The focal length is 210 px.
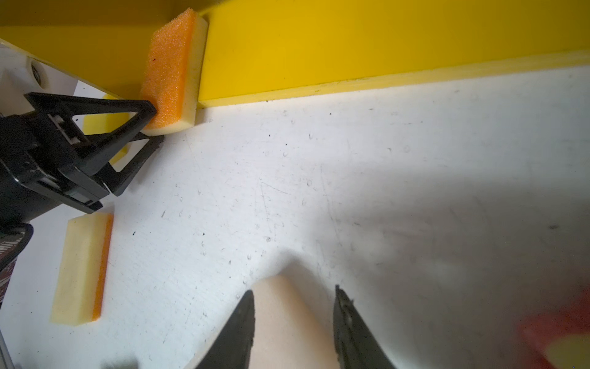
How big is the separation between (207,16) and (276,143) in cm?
17.7

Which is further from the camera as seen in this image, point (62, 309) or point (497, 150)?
point (62, 309)

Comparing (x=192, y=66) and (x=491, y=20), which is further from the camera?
(x=192, y=66)

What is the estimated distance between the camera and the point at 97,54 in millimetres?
215

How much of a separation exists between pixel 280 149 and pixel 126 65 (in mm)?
217

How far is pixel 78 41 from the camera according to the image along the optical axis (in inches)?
7.96

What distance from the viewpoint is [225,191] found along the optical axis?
185 millimetres

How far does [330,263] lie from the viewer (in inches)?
5.22

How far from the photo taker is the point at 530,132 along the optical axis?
0.330 feet

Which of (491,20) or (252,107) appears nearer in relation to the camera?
(491,20)

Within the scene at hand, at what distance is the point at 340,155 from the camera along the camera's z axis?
0.467 ft

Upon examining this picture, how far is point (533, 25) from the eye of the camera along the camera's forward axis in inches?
3.91

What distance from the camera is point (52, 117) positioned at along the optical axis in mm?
160

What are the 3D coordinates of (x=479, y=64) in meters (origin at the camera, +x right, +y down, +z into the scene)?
(0.096, -0.057, 0.107)

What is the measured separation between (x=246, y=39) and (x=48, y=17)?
0.176m

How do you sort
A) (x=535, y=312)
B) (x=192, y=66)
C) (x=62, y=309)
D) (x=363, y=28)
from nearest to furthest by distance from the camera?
(x=535, y=312) < (x=363, y=28) < (x=192, y=66) < (x=62, y=309)

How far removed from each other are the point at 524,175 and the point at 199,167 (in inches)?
9.12

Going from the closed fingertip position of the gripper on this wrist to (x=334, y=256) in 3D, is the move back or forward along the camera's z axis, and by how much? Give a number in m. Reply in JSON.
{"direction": "forward", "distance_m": 0.038}

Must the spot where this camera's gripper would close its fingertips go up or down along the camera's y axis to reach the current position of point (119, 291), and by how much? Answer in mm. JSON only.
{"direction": "down", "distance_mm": 64}

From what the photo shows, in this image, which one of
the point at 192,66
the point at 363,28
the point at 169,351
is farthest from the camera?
the point at 192,66

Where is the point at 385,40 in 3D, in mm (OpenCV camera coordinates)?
(58, -84, 132)

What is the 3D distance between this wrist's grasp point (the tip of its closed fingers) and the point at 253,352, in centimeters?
5.1

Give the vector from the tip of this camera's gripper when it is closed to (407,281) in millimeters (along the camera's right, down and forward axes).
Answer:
(63, 0, 18)

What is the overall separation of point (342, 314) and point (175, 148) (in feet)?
0.759

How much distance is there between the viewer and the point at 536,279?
0.091m

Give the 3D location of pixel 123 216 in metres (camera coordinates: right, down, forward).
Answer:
(-0.212, 0.041, 0.257)

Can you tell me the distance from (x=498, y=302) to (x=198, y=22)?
0.308 meters
